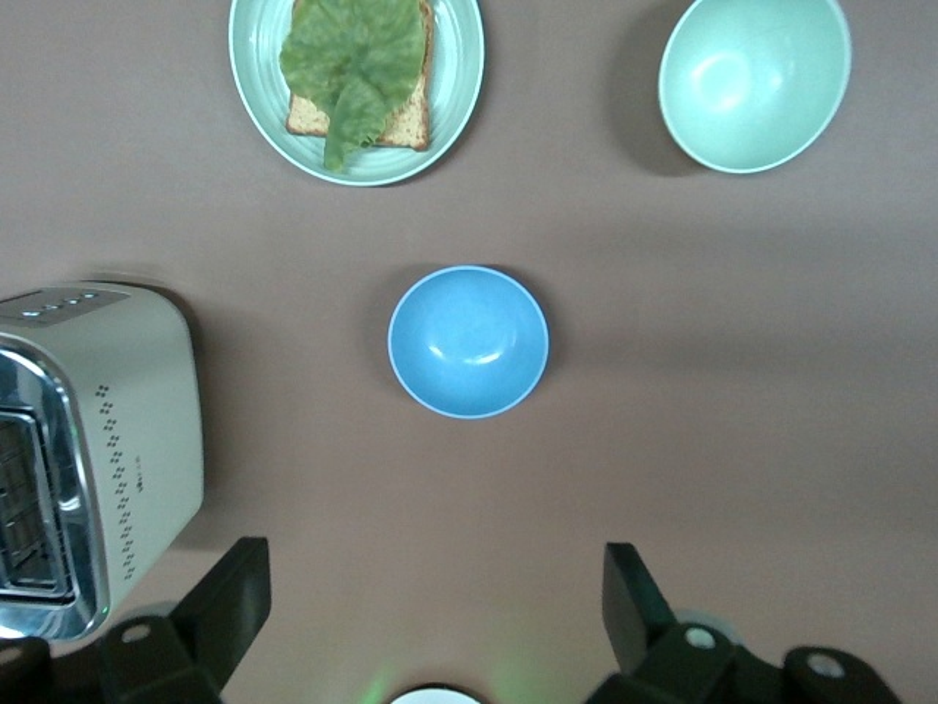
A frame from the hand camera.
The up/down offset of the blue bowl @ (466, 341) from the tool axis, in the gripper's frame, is 0.05m up.
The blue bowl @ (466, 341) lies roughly 0.37m from the fingertips.
